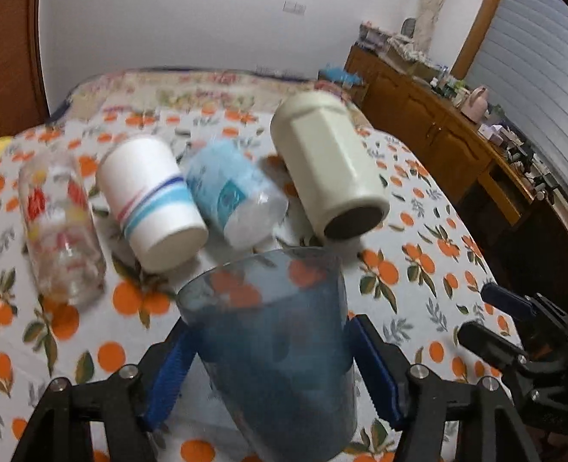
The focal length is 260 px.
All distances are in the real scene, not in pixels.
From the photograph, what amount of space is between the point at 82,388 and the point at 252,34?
2.19 m

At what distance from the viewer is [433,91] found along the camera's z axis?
1357 millimetres

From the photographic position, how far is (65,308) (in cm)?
13.3

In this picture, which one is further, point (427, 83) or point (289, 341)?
point (427, 83)

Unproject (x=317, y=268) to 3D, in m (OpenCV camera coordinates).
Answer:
(0.012, 0.013, 0.093)

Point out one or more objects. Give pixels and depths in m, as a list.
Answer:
- translucent blue plastic cup (278, 351): 0.076 m

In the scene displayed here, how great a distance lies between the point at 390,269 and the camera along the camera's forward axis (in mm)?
240

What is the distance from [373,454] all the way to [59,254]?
249mm

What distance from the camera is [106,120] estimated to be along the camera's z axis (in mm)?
274

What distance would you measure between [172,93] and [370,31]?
1687 mm

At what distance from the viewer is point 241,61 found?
176.5 cm

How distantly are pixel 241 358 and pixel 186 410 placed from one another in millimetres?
92

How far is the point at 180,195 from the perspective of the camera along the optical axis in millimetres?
160

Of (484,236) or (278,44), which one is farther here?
(278,44)

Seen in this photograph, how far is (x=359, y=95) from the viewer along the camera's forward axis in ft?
5.67

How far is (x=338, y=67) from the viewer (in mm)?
1993

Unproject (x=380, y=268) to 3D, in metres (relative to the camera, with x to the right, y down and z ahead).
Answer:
(0.092, 0.035, 0.238)

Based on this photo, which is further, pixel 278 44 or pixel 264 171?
pixel 278 44
